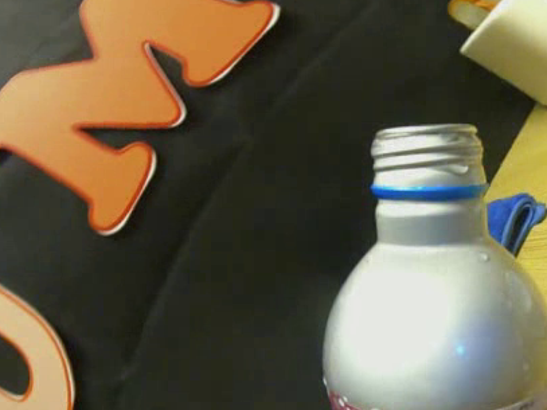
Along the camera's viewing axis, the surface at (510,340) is 0.072 metres out.
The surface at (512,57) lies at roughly 0.397 metres from the camera.
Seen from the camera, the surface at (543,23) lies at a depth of 0.329 metres.
